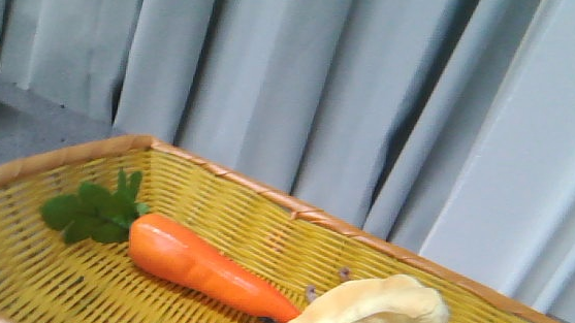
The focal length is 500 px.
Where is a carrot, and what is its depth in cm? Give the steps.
Pixel: (164, 247)
Endpoints: (129, 231), (297, 309)
Apparent size = sqrt((297 - 129)^2 + (309 - 231)^2) = 185 px
Actual size ≈ 12.9 cm
Depth = focal length * actual size / apparent size = 500 * 12.9 / 185 = 34.9 cm
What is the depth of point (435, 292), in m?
0.29
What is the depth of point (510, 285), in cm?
66.4
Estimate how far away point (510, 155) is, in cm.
61.1
